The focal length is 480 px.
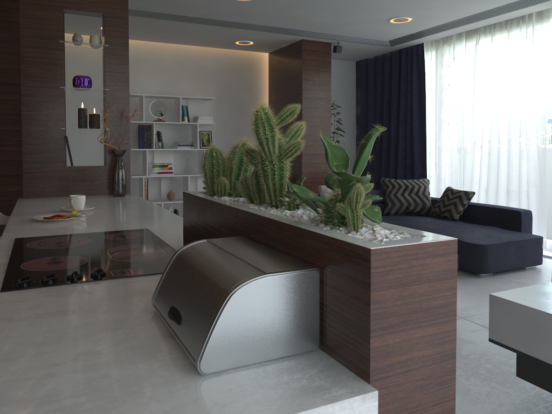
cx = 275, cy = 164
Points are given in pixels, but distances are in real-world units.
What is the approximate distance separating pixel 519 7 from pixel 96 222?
183 inches

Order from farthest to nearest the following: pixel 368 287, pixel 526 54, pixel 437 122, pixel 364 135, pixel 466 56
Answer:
pixel 364 135
pixel 437 122
pixel 466 56
pixel 526 54
pixel 368 287

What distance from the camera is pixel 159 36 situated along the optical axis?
617cm

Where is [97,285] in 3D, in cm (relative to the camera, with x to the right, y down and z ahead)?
(-46, 31, 122)

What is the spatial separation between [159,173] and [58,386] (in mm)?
5846

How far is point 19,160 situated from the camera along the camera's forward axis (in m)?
4.39

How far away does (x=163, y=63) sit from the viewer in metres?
6.65

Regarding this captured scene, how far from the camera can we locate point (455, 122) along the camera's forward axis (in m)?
6.21

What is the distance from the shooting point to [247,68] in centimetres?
722

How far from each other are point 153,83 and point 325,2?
9.57 ft

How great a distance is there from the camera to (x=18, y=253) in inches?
62.2

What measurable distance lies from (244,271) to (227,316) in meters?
0.09

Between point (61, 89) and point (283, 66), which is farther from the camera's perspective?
point (283, 66)

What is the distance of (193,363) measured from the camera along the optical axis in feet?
2.48

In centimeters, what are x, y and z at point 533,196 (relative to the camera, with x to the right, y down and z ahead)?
(282, 35, 521)

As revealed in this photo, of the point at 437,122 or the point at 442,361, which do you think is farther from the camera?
the point at 437,122

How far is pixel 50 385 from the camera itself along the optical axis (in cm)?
71

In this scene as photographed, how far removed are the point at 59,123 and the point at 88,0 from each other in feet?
3.03

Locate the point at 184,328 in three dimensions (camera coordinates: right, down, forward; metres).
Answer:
(-0.16, 0.28, 0.83)

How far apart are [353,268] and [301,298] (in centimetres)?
12

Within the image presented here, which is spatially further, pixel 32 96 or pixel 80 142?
pixel 80 142

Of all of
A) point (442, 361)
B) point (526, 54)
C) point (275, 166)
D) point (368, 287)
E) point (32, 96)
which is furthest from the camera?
point (526, 54)

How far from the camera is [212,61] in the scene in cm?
697
